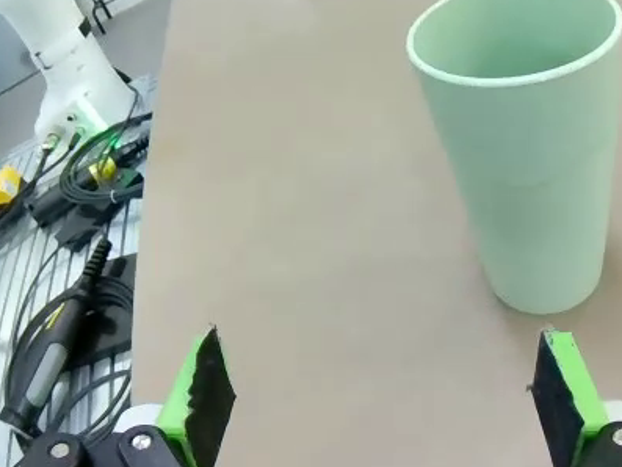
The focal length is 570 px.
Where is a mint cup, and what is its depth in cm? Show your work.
Location: (516, 58)
Opposite edges: (440, 139), (614, 149)
Size in the image = sqrt((614 - 440)^2 + (149 - 139)^2) = 174 px
Physical size ≈ 7.2 cm
Distance = focal length * physical size / size in the image = 570 * 7.2 / 174 = 23.6 cm
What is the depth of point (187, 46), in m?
0.717
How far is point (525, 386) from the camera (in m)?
0.265
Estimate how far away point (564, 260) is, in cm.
25.5
